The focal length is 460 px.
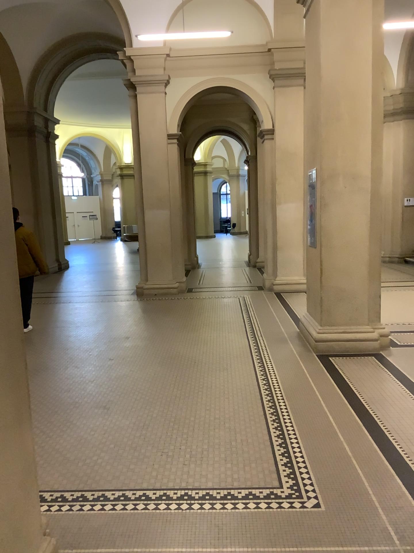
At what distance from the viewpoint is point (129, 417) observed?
369 cm

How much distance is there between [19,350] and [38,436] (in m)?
1.90

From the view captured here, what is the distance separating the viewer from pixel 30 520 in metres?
1.86

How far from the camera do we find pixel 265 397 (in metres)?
3.97

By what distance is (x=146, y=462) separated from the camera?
301 centimetres

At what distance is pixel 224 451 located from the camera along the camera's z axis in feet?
10.2

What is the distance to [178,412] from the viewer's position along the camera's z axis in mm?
3746

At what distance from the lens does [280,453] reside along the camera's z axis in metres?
3.06

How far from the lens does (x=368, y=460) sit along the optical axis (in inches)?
116

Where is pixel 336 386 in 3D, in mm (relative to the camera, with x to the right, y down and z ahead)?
(1174, 1046, 4133)

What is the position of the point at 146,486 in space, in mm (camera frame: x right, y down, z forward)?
(-356, 1288, 2744)

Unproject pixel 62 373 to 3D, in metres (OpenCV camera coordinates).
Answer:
(-1.47, 1.05, 4.68)

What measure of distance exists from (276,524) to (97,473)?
3.84 ft

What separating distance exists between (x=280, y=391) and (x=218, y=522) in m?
1.80

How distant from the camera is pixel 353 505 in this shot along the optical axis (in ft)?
8.22

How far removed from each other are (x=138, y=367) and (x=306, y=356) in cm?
181
